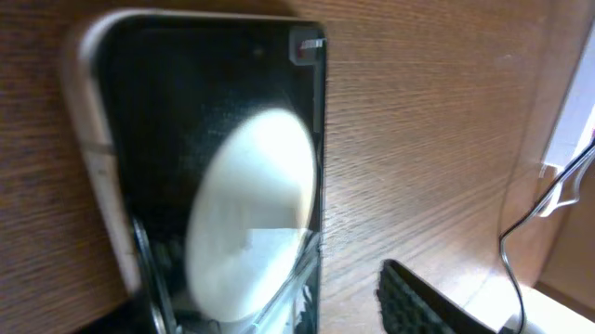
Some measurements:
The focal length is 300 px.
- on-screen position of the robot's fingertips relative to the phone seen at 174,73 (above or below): below
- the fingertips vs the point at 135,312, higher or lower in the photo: higher
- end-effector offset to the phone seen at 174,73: 2.5 centimeters left; 6.2 centimeters up; 0.4 centimeters back
